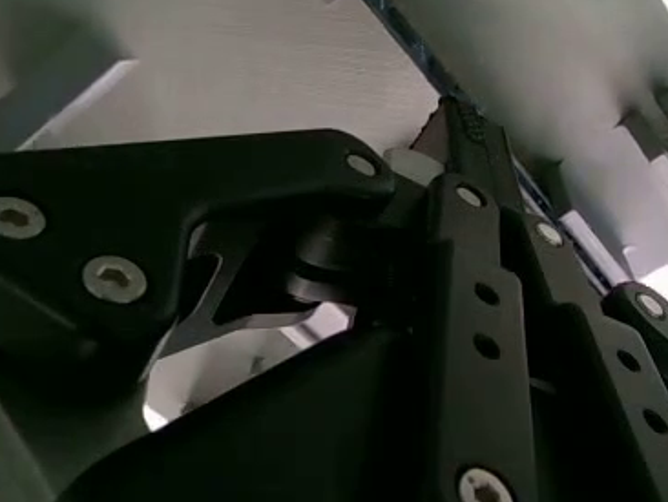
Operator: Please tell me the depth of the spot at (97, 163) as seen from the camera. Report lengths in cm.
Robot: 9.3 centimetres.
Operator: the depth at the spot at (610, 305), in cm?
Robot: 12.0 centimetres.
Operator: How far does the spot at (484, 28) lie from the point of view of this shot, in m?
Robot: 0.175 metres.
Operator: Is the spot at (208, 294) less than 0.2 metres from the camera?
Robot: Yep.
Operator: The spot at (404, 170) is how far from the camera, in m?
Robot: 0.134 metres.
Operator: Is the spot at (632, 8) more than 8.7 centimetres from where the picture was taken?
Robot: Yep.
